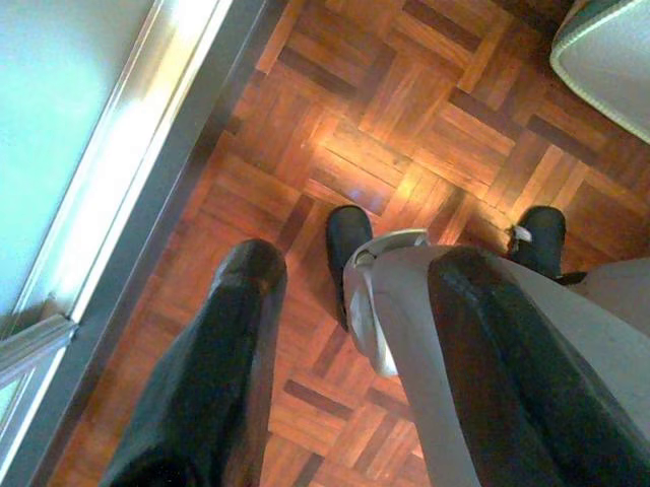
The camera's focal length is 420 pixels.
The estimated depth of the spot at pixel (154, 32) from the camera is 44.1 centimetres.
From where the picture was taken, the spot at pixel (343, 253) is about 61.0 centimetres away.
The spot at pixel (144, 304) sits 63.7 centimetres from the camera.
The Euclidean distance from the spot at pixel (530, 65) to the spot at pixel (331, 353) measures 53.5 centimetres.
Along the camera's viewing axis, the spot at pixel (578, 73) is 57.5 centimetres out.
